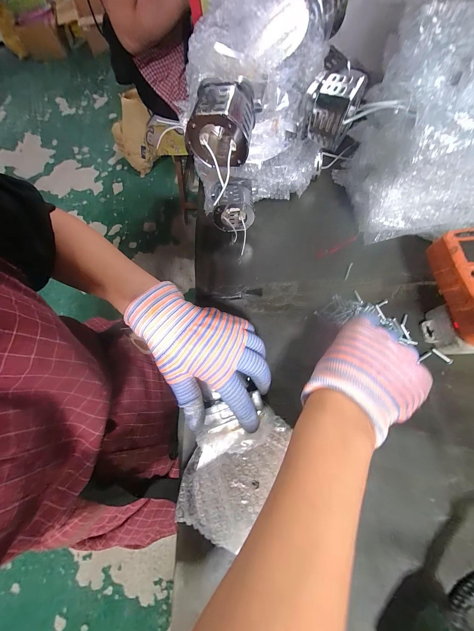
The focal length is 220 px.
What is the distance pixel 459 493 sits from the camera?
8.67 inches

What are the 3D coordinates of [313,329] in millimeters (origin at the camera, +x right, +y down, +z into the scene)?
(98, 18, 279)

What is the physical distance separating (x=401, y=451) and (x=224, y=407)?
19.7 cm

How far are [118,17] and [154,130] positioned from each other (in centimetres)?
26.5

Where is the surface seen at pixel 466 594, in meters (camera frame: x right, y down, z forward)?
(0.183, 0.223, 0.175)

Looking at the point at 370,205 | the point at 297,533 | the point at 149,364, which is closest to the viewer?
the point at 297,533

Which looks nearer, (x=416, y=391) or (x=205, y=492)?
(x=416, y=391)

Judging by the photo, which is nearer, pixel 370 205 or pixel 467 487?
pixel 467 487

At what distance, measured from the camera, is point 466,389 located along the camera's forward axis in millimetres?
250

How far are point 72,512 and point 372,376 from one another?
352 mm

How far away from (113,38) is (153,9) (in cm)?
18.4

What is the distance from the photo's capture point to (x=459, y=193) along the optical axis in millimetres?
243

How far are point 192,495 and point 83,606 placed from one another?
1113 millimetres

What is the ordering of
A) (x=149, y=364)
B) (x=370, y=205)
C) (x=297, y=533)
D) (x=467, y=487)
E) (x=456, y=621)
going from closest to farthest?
(x=297, y=533) → (x=456, y=621) → (x=467, y=487) → (x=370, y=205) → (x=149, y=364)

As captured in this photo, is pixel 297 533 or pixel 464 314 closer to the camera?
pixel 297 533

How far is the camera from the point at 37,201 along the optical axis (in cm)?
23.0

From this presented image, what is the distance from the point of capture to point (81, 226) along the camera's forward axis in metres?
0.262

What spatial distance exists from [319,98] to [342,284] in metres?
0.203

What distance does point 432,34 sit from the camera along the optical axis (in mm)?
167

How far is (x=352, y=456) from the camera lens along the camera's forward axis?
14.6 centimetres

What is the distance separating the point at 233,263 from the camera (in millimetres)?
330

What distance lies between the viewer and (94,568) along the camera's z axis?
2.664 feet

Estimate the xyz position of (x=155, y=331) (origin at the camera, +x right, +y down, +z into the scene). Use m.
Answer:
(-0.075, 0.015, 0.201)
